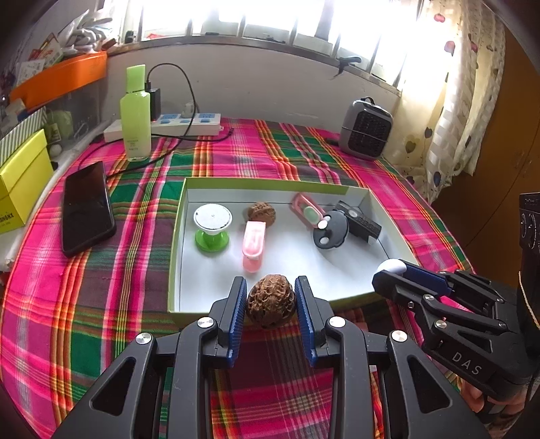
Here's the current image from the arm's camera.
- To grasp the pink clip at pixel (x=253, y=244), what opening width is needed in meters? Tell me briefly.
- 0.018 m, roughly.
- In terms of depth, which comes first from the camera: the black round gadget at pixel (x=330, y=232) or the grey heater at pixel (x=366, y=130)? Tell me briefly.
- Looks like the black round gadget.
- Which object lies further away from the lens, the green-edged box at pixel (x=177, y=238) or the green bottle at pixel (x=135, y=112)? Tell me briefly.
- The green bottle, by depth.
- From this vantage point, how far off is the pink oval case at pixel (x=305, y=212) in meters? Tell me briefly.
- 0.231 m, roughly.
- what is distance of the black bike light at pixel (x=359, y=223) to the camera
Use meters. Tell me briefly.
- Roughly 0.229 m from the viewpoint.
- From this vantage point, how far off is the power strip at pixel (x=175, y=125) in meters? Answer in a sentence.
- Its depth is about 0.329 m.
